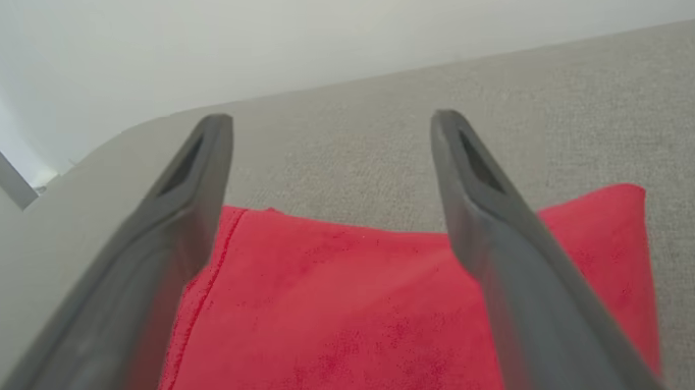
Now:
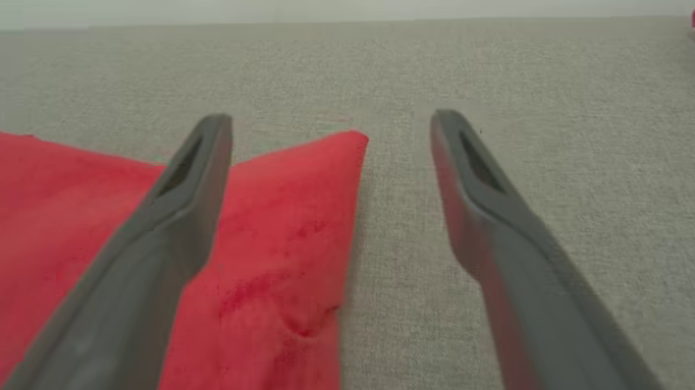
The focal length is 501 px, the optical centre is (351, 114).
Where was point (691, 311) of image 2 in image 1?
out of view
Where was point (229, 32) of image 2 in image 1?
[423, 79]
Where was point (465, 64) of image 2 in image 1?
out of view
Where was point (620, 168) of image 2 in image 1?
out of view
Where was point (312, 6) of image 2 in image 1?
[494, 36]
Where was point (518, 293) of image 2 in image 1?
on the gripper
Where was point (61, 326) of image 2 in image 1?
on the gripper
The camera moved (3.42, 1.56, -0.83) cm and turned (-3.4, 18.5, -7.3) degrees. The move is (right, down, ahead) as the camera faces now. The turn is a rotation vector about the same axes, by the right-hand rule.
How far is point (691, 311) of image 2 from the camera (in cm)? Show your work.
In image 1: out of view, so can't triangulate
Depth by eye ≈ 18.5 cm
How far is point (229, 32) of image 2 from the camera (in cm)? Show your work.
In image 1: (423, 79)
Lens distortion: small
Without the rotation = (423, 79) rotated by (3.4, -18.5, 7.3) degrees = (266, 48)
Parallax in x = 266 − 229 = 37 px
Pixels from centre = 266 − 351 = -85 px
Depth = (focal length × move right − pixels from centre × move ahead) / parallax = (501 × 3.42 − (-85) × (-0.83)) / 37 = (1713.42 − 70.55) / 37 = 1642.87 / 37 = 44.4 cm
